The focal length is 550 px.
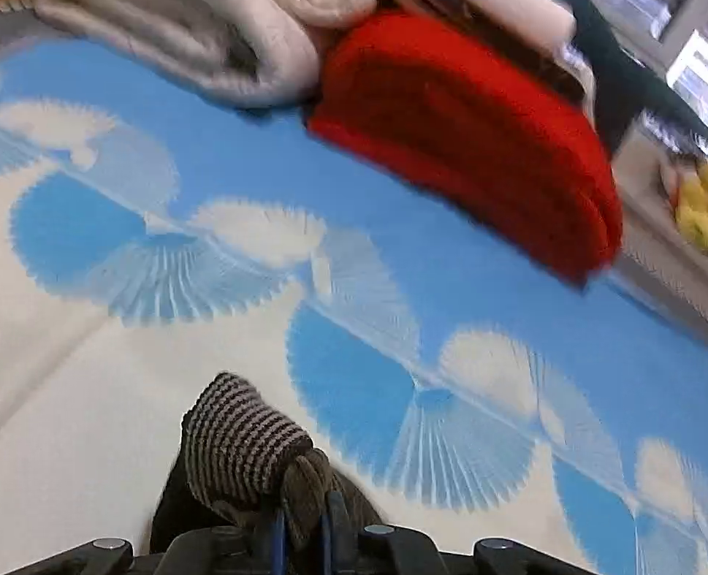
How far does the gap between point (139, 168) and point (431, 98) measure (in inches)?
16.93

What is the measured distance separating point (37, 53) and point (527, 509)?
87.1cm

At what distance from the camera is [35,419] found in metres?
0.276

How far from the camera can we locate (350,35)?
79.7cm

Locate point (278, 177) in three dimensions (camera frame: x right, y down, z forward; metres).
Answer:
(-0.093, -0.140, 0.675)

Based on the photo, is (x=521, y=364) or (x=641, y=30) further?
(x=641, y=30)

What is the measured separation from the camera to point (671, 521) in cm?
53.6

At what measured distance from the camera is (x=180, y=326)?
1.304ft

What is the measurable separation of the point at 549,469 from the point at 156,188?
0.485 m

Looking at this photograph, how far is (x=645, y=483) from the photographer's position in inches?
22.31

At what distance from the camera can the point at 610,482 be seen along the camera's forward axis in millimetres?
530

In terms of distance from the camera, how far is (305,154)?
77.4 cm

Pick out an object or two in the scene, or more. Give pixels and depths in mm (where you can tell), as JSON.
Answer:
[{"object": "striped cuff", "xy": [237, 451]}, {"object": "folded red blanket", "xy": [472, 140], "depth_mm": 791}]

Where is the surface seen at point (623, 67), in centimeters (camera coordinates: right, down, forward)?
(50.2, -42.4, 86.9)

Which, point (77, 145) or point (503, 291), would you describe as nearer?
point (77, 145)

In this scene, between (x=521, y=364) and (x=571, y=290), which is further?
(x=571, y=290)

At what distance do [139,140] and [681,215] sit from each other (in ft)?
4.448

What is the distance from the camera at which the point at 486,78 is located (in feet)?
2.430
